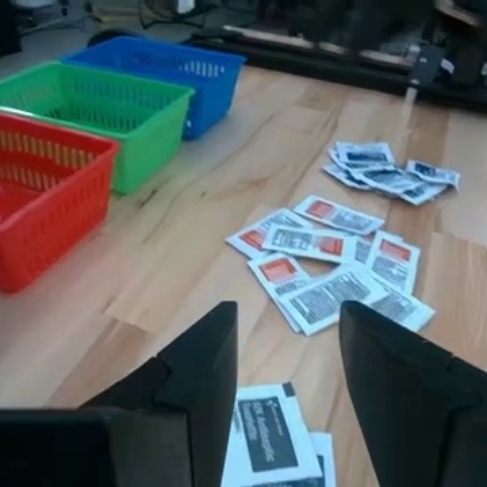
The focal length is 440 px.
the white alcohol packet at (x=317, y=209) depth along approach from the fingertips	23.9 centimeters
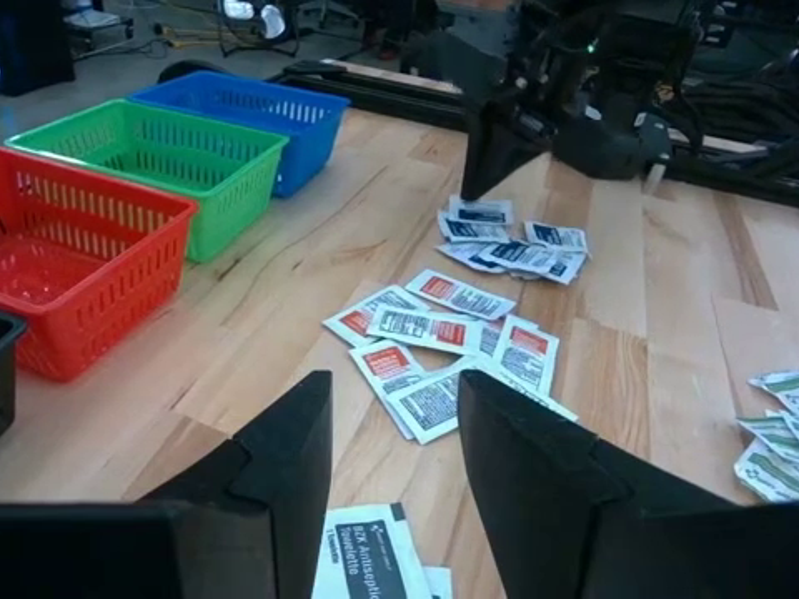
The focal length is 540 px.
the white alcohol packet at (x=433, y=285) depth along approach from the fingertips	23.7 centimeters
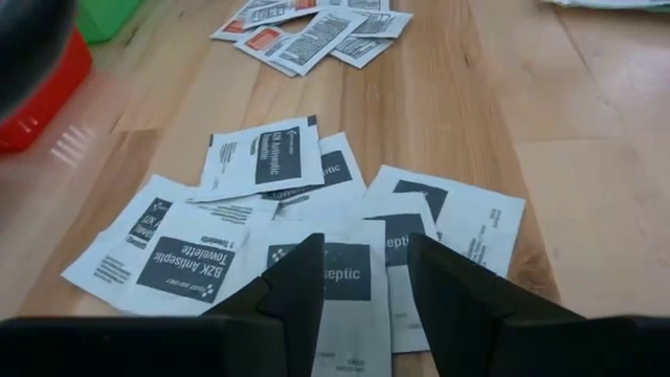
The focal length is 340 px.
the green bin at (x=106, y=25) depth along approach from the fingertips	19.4 centimeters
